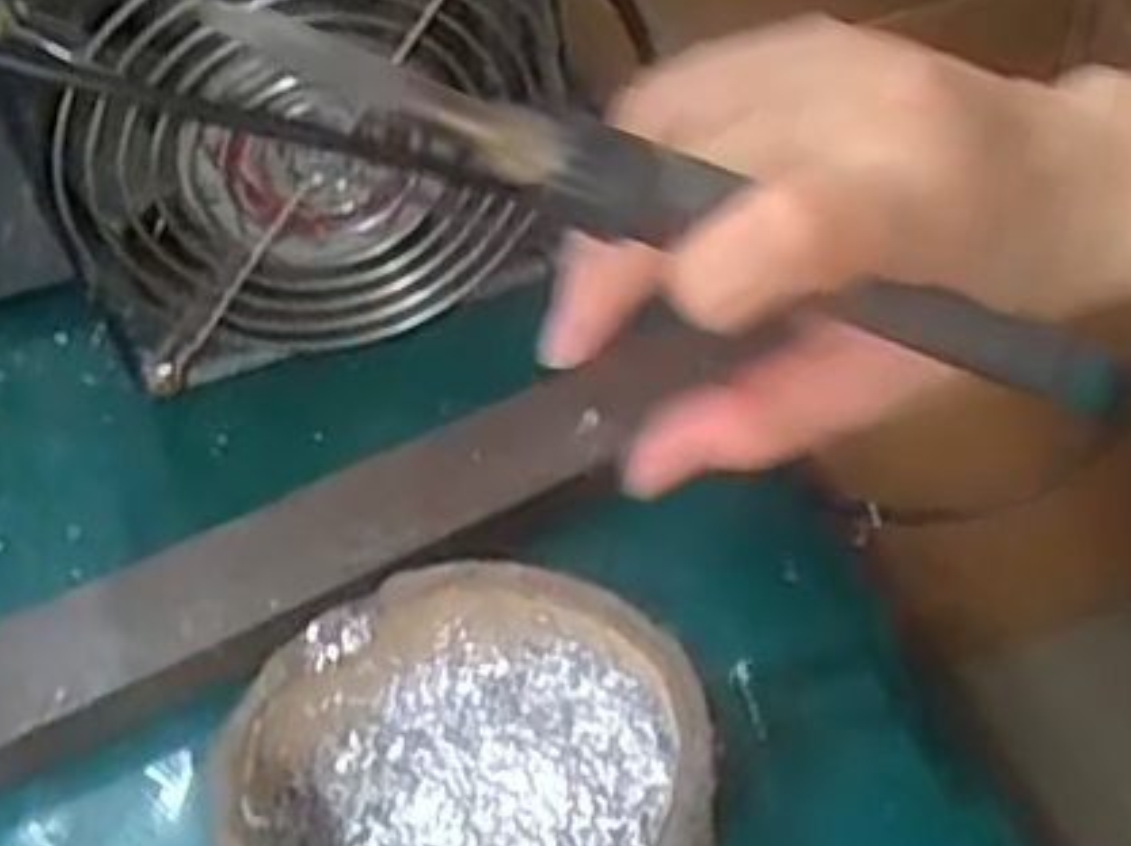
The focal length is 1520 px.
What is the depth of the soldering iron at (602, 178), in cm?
27.6
